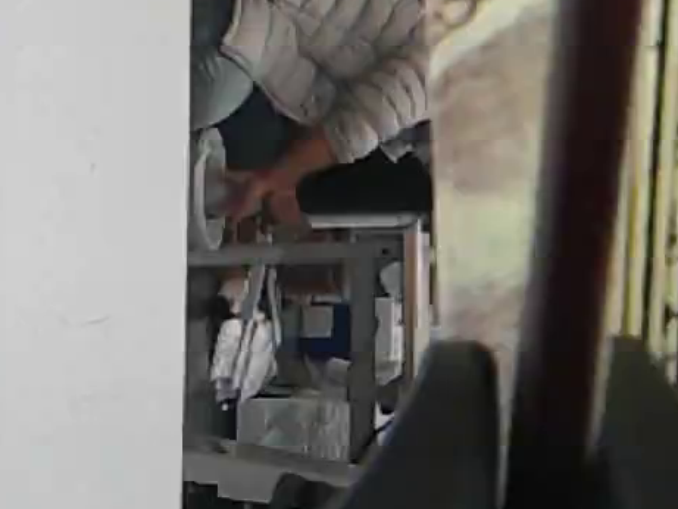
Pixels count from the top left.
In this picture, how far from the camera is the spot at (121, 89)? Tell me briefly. The depth is 63.9 cm.
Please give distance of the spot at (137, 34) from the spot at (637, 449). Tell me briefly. That's roughly 59.3 cm.
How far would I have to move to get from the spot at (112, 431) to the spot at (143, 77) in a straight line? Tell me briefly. Roughly 17.4 cm in a straight line.
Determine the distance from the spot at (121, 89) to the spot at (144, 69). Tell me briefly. Best guess: 4.0 cm.
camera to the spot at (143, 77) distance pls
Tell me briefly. That's 67.7 cm.
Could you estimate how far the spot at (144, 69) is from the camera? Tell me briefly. Estimated at 67.7 cm.
